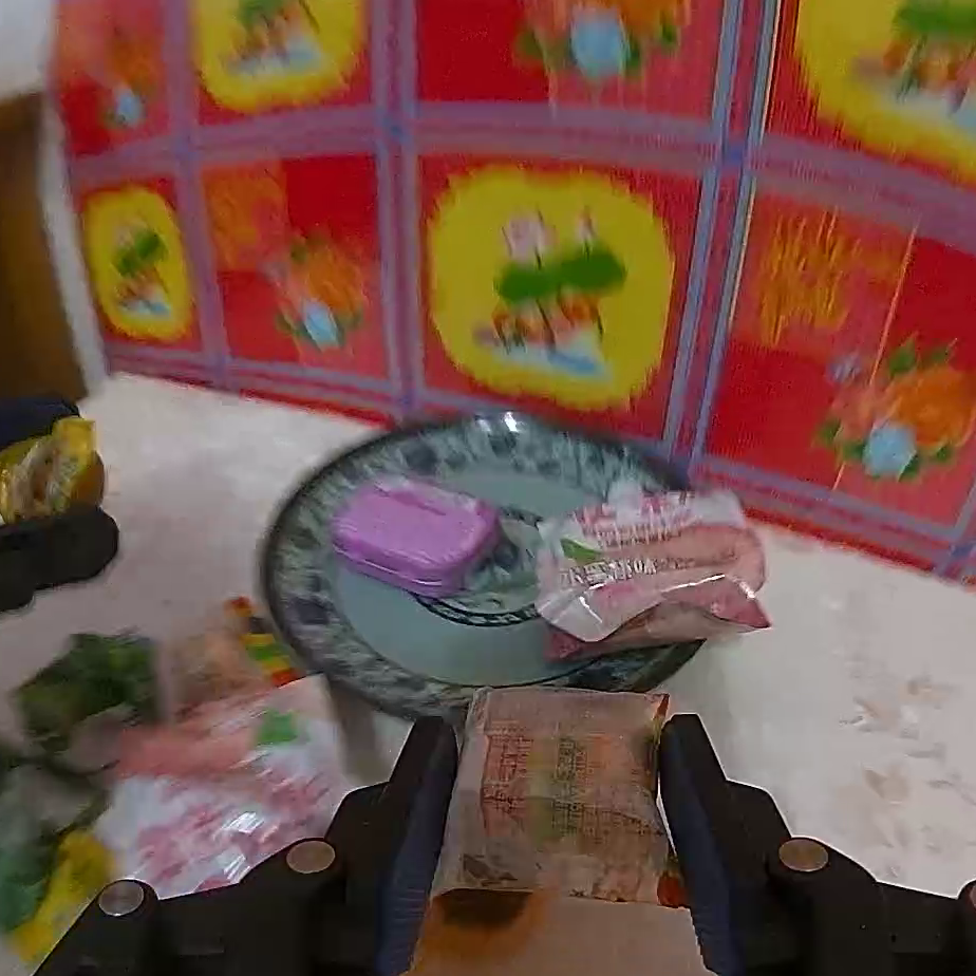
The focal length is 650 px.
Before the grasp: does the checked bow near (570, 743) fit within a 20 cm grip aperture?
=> There isn't a checked bow in this view.
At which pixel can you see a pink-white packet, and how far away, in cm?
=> (656, 565), 19.0 cm
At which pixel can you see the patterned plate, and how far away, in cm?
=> (307, 597), 21.9 cm
